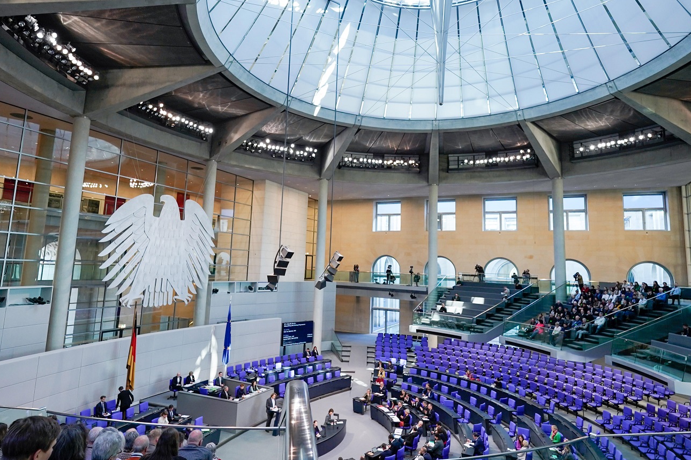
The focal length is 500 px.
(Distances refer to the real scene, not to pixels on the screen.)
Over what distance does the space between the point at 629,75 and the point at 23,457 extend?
19835mm

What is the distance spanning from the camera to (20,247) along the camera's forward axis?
52.3 feet

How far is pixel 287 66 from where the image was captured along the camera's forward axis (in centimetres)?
1922

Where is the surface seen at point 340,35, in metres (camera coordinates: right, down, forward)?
(-0.18, -7.82, 19.75)

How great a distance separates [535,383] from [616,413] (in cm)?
242

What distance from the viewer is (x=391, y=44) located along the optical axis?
68.1ft

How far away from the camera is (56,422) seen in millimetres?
2802

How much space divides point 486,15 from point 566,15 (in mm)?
3098

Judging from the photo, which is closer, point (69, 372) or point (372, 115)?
point (69, 372)

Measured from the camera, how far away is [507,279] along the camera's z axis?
2950cm

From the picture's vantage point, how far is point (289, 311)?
27479mm

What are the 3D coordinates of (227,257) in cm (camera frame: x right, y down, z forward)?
(-593, 132, 2537)

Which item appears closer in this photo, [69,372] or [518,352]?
[69,372]

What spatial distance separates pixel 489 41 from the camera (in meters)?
20.2

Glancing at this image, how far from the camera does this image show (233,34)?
15960 mm

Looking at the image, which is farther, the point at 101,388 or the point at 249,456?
the point at 101,388

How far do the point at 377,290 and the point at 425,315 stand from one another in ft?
16.9

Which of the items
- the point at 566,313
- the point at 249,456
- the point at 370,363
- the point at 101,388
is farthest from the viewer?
the point at 370,363

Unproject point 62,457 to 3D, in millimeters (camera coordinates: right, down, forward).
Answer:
(-1765, 1415, 3199)

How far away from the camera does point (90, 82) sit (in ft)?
51.6

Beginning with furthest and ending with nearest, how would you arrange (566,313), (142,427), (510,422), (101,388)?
(566,313)
(101,388)
(510,422)
(142,427)

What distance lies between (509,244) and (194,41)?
882 inches

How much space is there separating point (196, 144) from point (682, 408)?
766 inches
